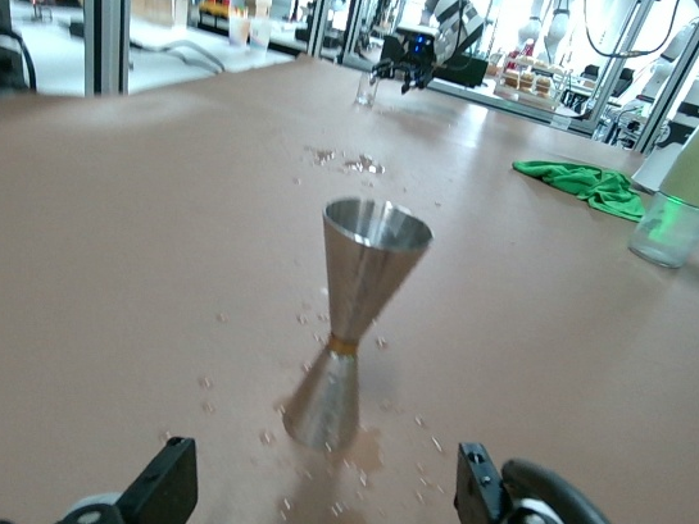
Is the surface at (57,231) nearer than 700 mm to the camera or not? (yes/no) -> Yes.
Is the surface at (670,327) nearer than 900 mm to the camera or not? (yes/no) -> Yes.
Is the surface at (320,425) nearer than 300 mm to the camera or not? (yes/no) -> Yes.
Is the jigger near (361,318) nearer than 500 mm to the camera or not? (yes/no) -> Yes.
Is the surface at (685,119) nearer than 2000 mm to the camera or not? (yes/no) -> Yes.
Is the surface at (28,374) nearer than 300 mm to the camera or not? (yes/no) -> Yes.
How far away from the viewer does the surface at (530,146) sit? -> About 1236 mm.
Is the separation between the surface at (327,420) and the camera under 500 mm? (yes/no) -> Yes.
